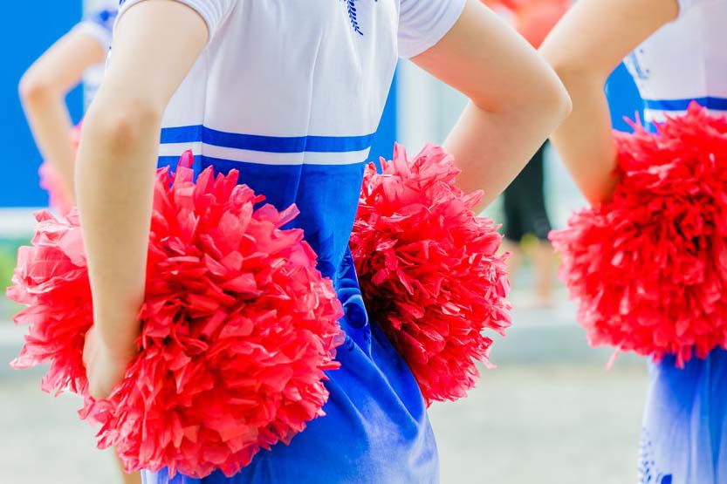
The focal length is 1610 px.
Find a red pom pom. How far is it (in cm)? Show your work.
Location: (195, 330)
Edge pixels: (15, 285), (337, 364)
Apparent span = √((337 − 15)² + (364 − 285)²) = 332 px
Real span ≈ 32.0 cm
Distance = focal length × real span ÷ apparent span = 1610 × 32.0 ÷ 332 = 155.2 cm
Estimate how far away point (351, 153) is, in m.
1.696
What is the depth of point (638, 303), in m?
2.212
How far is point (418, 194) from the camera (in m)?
1.831
